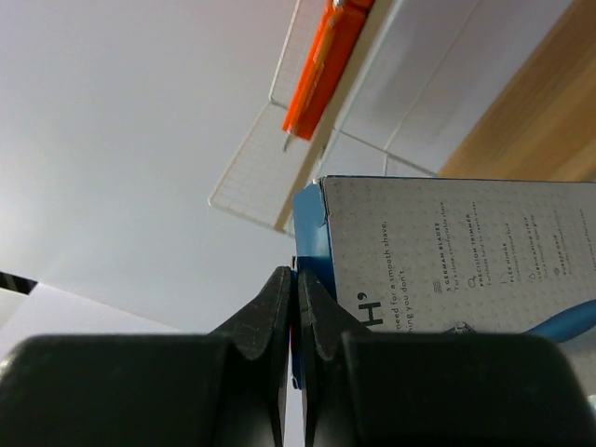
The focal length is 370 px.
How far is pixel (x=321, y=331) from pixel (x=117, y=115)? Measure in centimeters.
56.1 cm.
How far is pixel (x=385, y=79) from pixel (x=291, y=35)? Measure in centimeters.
11.5 cm.
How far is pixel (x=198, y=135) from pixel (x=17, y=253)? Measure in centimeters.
69.9 cm.
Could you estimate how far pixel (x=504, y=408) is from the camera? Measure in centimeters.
2.9 cm.
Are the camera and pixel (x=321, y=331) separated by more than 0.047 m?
Yep.
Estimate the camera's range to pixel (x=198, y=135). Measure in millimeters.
536 mm.
